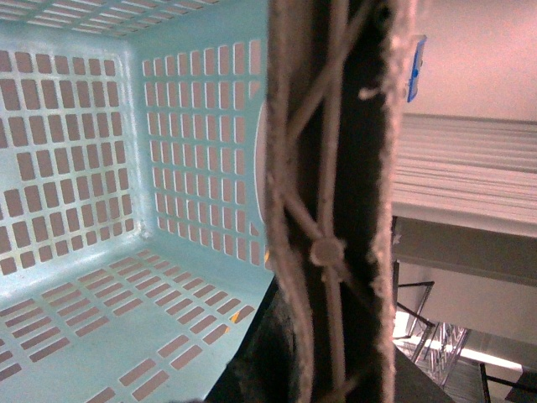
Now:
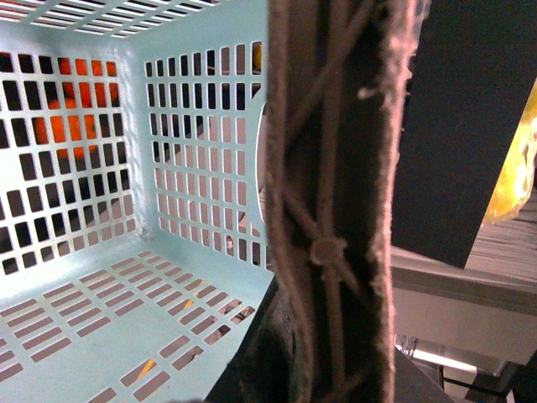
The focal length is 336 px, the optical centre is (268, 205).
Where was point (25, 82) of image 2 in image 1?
[22, 81]
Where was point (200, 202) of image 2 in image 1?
[199, 202]
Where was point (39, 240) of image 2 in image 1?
[37, 240]
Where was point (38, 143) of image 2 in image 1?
[36, 142]
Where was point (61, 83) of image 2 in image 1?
[59, 82]
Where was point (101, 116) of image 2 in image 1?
[99, 115]
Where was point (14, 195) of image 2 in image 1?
[12, 194]
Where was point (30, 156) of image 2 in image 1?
[28, 155]
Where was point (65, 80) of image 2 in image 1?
[63, 79]
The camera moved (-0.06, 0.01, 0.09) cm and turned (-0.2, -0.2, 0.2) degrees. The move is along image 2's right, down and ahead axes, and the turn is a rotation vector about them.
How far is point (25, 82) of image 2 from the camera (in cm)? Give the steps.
Match in image 1: (22, 81)
Lens distortion: small
With the camera's turn undone = (22, 81) rotated by (0.2, 0.2, -0.2) degrees = (23, 81)
Disparity in x = 23 - 25 = -2 px, too small to triangulate
Depth ≈ 25.4 cm
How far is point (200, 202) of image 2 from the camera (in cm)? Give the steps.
Match in image 1: (199, 202)
Lens distortion: small
With the camera's turn undone = (199, 202) rotated by (0.2, 0.2, -0.2) degrees = (200, 201)
Disparity in y = 201 - 202 = -1 px, too small to triangulate
Depth ≈ 31.6 cm
